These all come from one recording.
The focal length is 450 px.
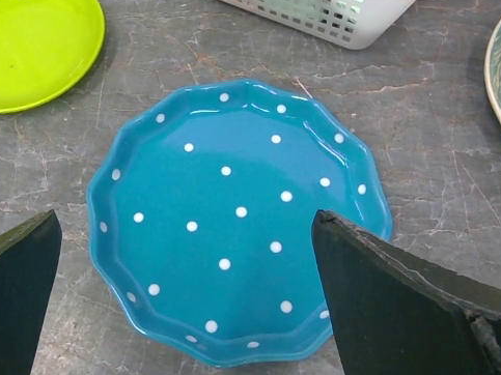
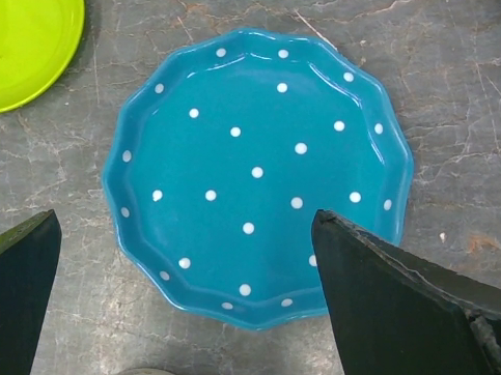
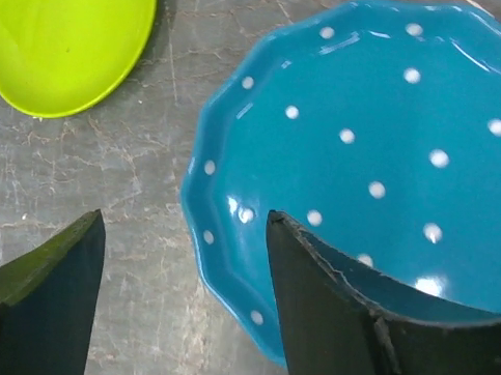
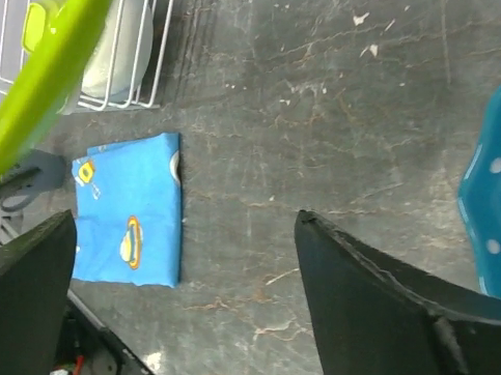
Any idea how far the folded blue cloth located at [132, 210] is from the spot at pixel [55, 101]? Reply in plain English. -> About 29.8 centimeters, straight-line.
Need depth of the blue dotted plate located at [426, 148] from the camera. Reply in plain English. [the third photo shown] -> About 23.9 centimeters from the camera.
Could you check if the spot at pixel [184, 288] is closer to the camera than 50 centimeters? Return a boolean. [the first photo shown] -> true
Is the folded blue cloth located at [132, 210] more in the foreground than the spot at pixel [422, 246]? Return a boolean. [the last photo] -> false
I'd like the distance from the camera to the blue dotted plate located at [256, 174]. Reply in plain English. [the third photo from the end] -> It's roughly 30.6 centimeters from the lens.
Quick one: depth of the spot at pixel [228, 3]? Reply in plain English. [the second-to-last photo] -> Around 28.6 centimeters.
